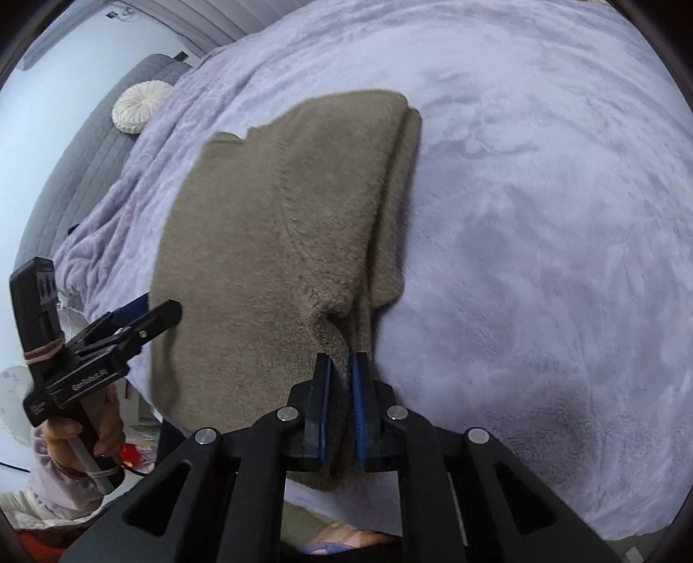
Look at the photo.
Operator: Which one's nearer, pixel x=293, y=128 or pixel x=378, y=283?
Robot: pixel x=378, y=283
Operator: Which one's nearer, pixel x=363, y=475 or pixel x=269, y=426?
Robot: pixel x=269, y=426
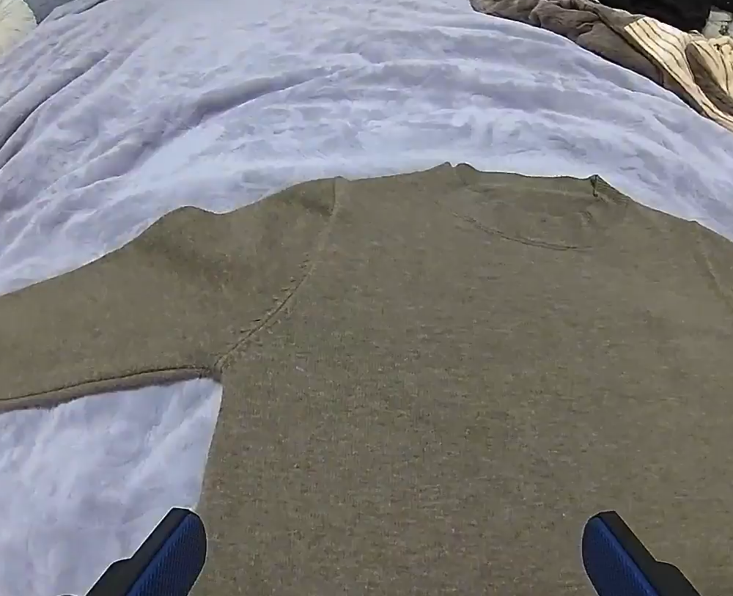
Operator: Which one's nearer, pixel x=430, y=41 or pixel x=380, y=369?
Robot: pixel x=380, y=369
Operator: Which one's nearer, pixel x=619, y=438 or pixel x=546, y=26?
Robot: pixel x=619, y=438
